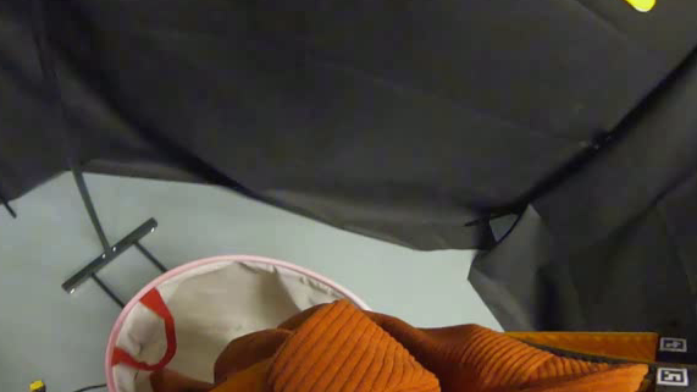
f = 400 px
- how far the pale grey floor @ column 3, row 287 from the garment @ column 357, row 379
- 107.4 centimetres
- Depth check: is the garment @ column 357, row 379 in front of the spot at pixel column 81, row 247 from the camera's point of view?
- yes
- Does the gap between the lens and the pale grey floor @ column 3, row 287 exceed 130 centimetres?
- no
